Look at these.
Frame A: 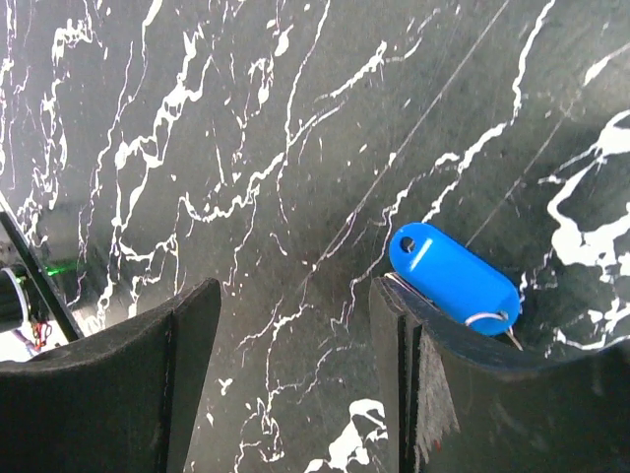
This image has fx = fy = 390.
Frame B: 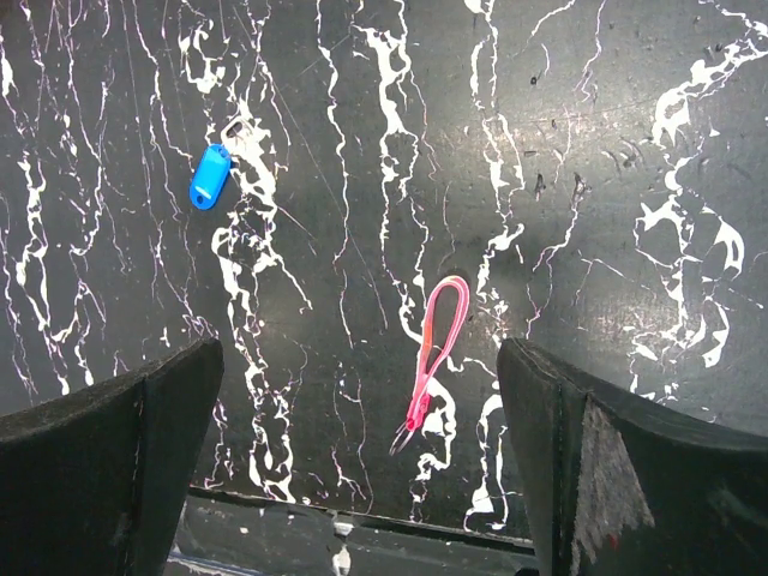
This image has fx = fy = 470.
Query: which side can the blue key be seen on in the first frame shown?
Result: Right.
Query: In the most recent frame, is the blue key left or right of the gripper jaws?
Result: Left.
